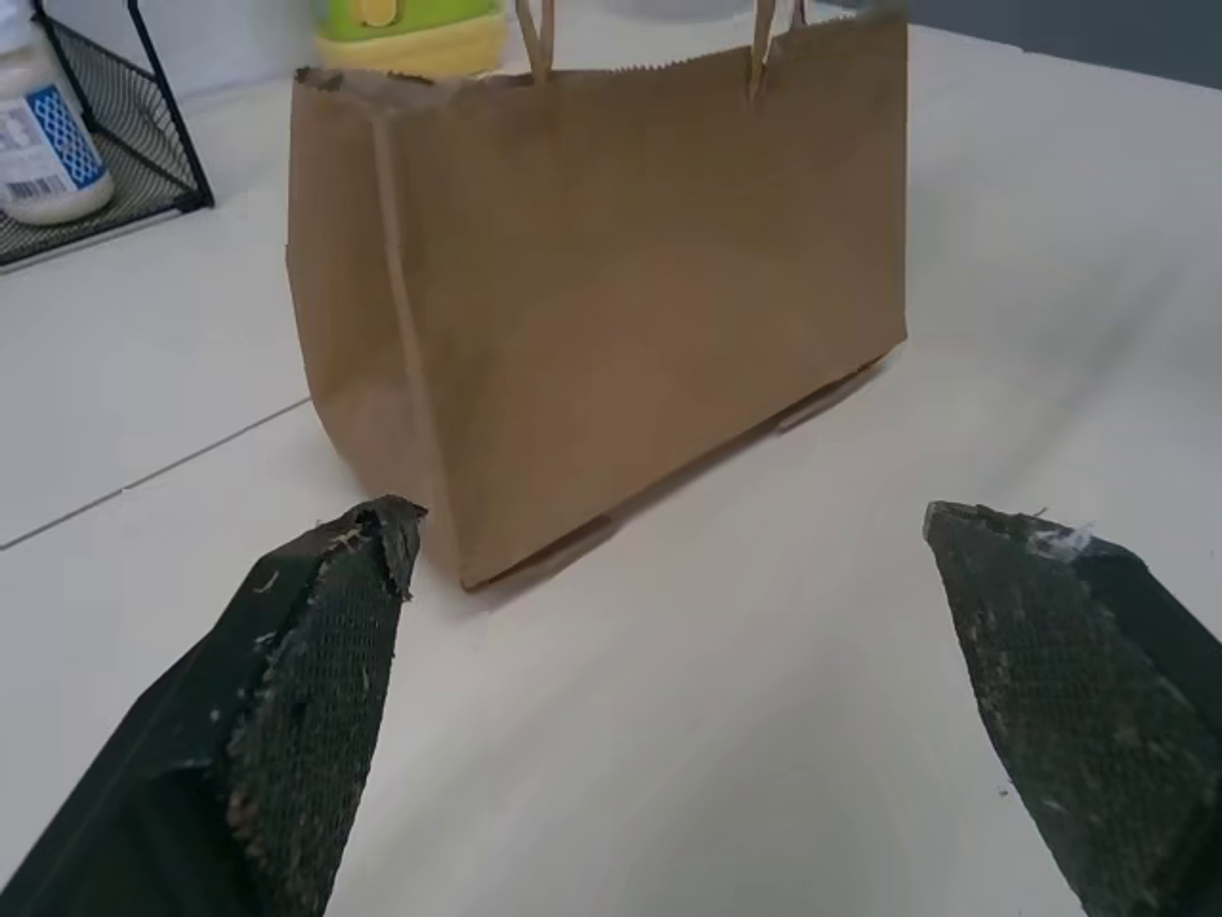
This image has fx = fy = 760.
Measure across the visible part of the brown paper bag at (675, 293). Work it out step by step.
True size ~ 22.0 cm
Edge pixels: (295, 297), (904, 291)
Size in the image = sqrt((904 - 295)**2 + (297 - 291)**2) = 609 px
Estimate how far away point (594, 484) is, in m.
0.232
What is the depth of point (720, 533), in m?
0.256
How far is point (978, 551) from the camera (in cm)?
8.9
